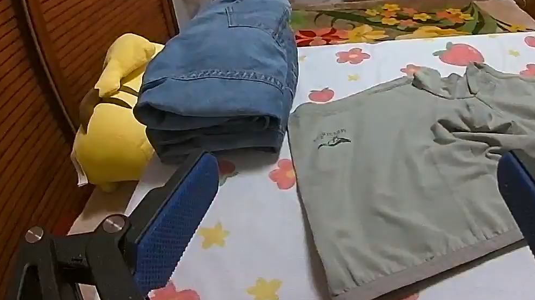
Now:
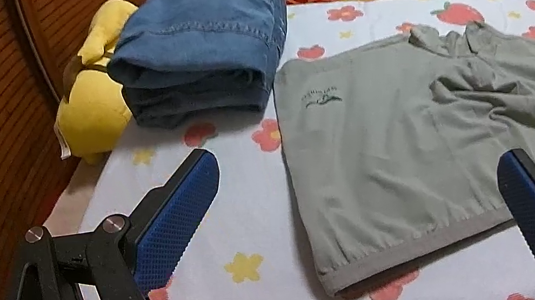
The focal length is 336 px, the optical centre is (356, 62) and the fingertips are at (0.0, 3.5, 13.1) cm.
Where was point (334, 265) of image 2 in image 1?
[345, 287]
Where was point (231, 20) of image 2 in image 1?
[248, 69]
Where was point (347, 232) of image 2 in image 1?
[357, 260]
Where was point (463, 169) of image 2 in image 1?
[460, 203]
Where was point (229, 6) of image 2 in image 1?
[246, 55]
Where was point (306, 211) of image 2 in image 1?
[320, 241]
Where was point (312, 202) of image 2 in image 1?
[325, 234]
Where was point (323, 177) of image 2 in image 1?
[335, 212]
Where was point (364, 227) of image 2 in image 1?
[371, 256]
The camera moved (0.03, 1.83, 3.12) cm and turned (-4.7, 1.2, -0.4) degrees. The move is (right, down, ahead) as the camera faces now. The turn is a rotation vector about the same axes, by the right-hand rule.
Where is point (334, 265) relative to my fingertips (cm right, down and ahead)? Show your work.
In image 1: (345, 287)
Lens distortion: too large to triangulate
Depth ≈ 16.8 cm
Right of the camera ≈ -1.3 cm
Down from the camera ≈ 11.7 cm
From the fingertips = (right, down, depth) − fingertips = (-1.3, 11.7, 16.8) − (0.0, 3.5, 13.1) = (-1.3, 8.2, 3.7) cm
Would the fingertips close on that exact spot? no
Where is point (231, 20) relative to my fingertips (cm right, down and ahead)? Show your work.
In image 1: (248, 69)
Lens distortion: too large to triangulate
Depth ≈ 30.4 cm
Right of the camera ≈ -12.0 cm
Down from the camera ≈ -4.0 cm
From the fingertips = (right, down, depth) − fingertips = (-12.0, -4.0, 30.4) − (0.0, 3.5, 13.1) = (-12.0, -7.5, 17.3) cm
Would the fingertips close on that exact spot? no
